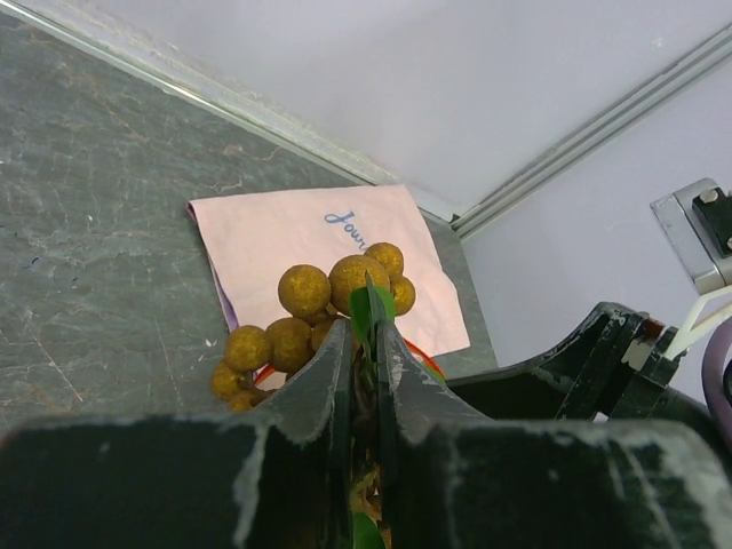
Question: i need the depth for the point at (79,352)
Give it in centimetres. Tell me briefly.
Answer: About 35.0 centimetres from the camera.

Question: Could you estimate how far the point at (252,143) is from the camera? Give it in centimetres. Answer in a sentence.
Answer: I'd say 61.5 centimetres.

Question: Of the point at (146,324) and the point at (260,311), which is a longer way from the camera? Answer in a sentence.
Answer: My answer is the point at (260,311).

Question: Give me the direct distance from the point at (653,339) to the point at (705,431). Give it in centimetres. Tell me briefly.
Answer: 3.9 centimetres or so.

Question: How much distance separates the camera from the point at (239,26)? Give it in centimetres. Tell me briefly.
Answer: Estimated at 55.0 centimetres.

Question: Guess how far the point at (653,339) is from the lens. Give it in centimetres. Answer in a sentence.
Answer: I'd say 16.5 centimetres.

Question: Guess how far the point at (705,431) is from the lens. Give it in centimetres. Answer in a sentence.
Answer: I'd say 16.3 centimetres.

